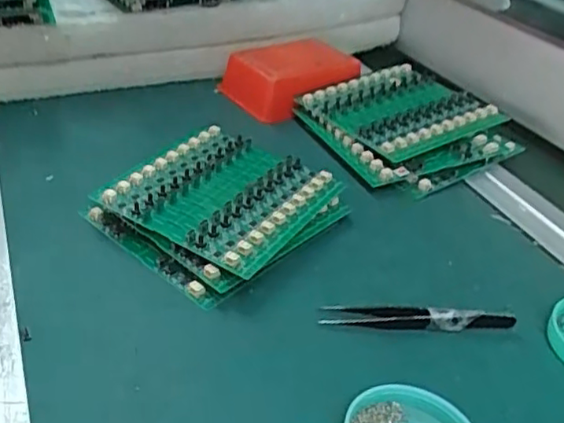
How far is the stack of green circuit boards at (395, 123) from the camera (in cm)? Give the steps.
Edge pixels: (294, 108), (523, 150)
Real size across the line of sight ≈ 21.6 cm
Apparent size = √((523 − 294)² + (150 − 108)²) = 233 px
Focal length ≈ 610 px
Depth = focal length × real size ÷ apparent size = 610 × 21.6 ÷ 233 = 56.5 cm
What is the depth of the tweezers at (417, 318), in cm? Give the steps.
Edge pixels: (324, 311), (516, 318)
Real size across the line of sight ≈ 11.7 cm
Apparent size = √((516 − 324)² + (318 − 311)²) = 192 px
Depth = focal length × real size ÷ apparent size = 610 × 11.7 ÷ 192 = 37.2 cm
